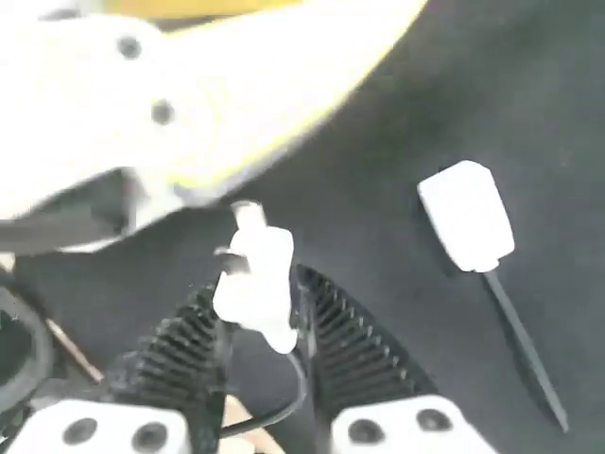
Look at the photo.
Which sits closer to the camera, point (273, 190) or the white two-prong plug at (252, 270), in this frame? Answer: the white two-prong plug at (252, 270)
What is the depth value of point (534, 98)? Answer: 0.207 m
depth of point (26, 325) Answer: 0.228 m
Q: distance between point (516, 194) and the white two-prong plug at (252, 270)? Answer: 0.165 m
